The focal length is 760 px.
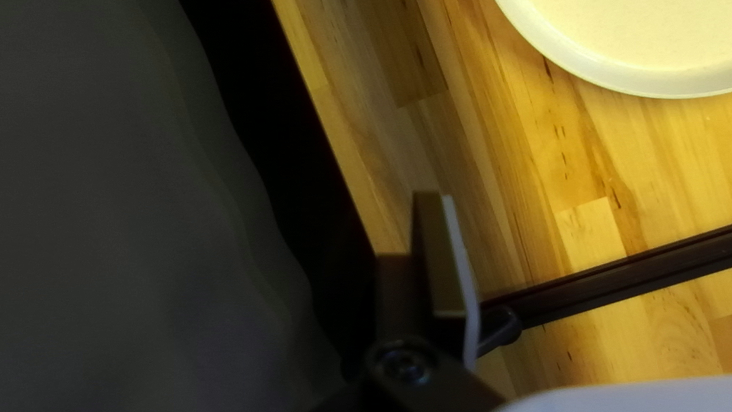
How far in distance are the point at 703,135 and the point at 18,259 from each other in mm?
405

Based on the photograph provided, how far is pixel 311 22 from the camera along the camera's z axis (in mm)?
478

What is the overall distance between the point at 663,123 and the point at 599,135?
3.8 cm

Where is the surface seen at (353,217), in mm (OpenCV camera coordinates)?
(-10, 10, 618)

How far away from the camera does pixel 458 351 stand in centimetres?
11.0

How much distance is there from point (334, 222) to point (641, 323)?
254 millimetres

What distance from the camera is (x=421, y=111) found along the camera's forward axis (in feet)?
1.593

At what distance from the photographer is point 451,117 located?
19.07 inches

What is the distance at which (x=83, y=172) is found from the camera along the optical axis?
1.542 ft

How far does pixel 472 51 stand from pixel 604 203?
128mm

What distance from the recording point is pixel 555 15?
456 mm

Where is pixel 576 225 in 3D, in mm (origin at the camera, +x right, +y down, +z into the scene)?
(136, 13, 494)

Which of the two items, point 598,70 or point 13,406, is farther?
point 598,70

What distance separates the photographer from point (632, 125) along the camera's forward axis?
1.553 ft

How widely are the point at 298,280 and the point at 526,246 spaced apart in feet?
0.740

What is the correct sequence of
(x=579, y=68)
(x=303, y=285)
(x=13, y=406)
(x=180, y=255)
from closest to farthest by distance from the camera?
(x=13, y=406)
(x=579, y=68)
(x=180, y=255)
(x=303, y=285)

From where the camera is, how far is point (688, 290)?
0.497 meters

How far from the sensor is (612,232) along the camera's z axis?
19.42 inches

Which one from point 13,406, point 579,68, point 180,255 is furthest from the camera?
point 180,255

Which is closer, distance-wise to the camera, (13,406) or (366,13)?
(13,406)

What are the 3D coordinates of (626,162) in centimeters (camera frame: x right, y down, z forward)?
(16.3, -2.7, 48.0)

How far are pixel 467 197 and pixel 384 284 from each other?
0.375 m

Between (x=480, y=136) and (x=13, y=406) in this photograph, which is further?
(x=480, y=136)
